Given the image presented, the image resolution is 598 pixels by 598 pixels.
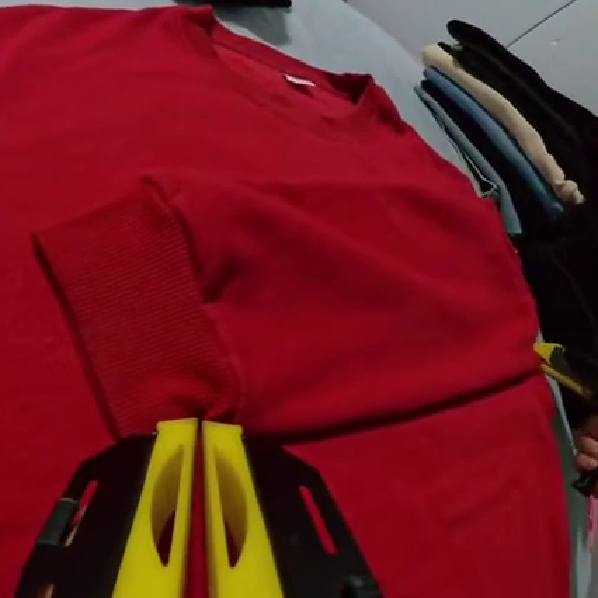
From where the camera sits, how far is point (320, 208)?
10.77 inches

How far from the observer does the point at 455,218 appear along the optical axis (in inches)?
15.78

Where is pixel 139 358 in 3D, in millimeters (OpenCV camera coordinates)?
(-60, 21, 141)

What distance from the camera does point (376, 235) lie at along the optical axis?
0.306 m

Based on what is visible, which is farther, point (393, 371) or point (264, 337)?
point (393, 371)

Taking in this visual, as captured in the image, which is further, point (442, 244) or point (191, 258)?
point (442, 244)

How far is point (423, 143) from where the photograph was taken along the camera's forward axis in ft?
1.546

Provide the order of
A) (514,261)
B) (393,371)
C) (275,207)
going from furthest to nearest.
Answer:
(514,261)
(393,371)
(275,207)

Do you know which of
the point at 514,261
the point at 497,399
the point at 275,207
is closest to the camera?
the point at 275,207

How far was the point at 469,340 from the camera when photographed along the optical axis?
33.4 centimetres

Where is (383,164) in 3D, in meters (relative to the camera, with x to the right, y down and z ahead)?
(0.082, -0.128, 0.379)

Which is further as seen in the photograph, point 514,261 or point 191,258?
point 514,261

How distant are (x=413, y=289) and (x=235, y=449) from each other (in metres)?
0.203

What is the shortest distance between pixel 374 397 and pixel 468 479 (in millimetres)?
111

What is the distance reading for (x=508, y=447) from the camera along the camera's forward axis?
318mm

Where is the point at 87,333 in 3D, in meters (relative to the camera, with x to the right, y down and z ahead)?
(-0.079, 0.010, 0.136)

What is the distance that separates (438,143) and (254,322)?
513 millimetres

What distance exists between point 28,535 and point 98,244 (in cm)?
11.7

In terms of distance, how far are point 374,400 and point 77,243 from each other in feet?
0.570

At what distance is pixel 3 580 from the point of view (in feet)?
0.263

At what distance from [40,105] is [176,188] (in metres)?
0.103

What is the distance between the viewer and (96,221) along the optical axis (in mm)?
154

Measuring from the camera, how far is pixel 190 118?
24.5 centimetres
